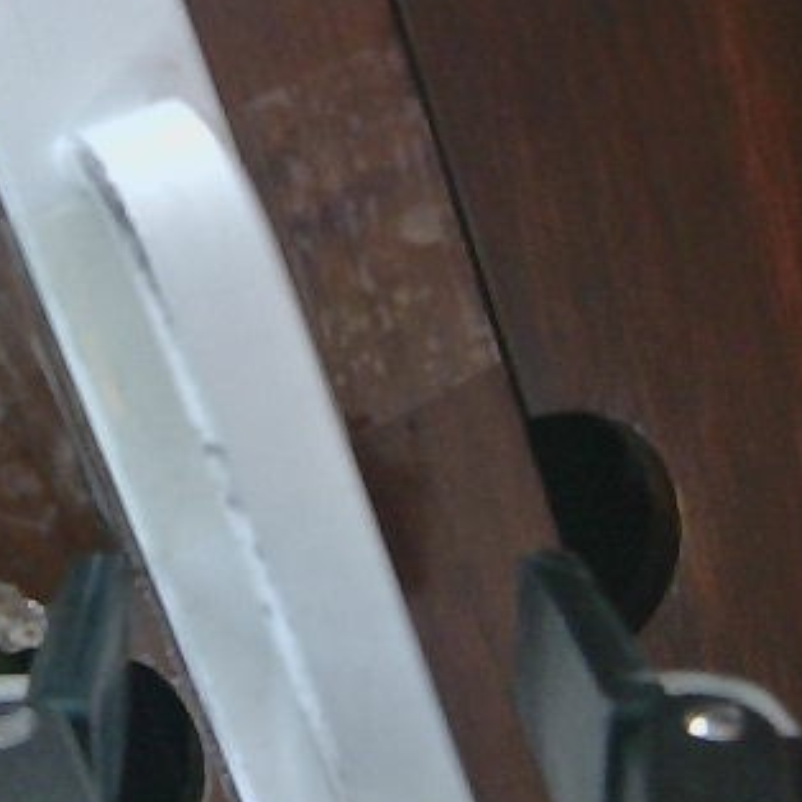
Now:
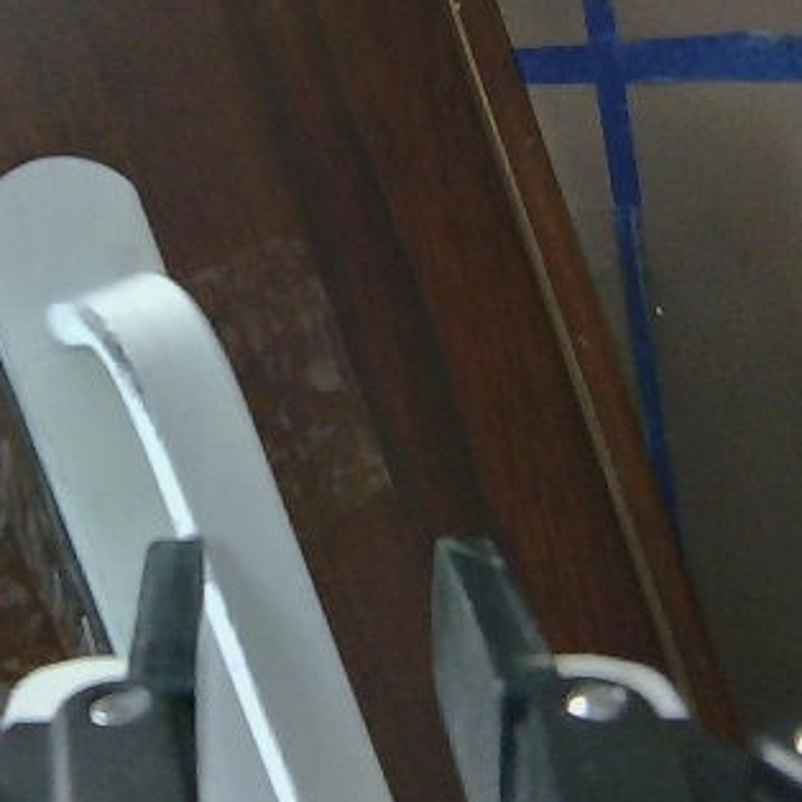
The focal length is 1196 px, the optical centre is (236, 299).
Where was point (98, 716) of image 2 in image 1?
on the gripper
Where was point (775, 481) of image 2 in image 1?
out of view
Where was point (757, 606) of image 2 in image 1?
out of view
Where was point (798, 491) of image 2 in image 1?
out of view
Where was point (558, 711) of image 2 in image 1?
on the gripper
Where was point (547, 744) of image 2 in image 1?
on the gripper
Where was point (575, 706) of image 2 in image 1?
on the gripper
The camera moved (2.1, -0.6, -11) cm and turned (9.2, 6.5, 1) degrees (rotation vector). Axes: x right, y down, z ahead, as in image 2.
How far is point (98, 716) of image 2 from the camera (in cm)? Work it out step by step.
Same point in image 1: it moves with the camera, so can't triangulate
Depth by eye ≈ 10.7 cm
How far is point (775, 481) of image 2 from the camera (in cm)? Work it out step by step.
Same point in image 1: out of view, so can't triangulate
Depth by eye ≈ 28.2 cm
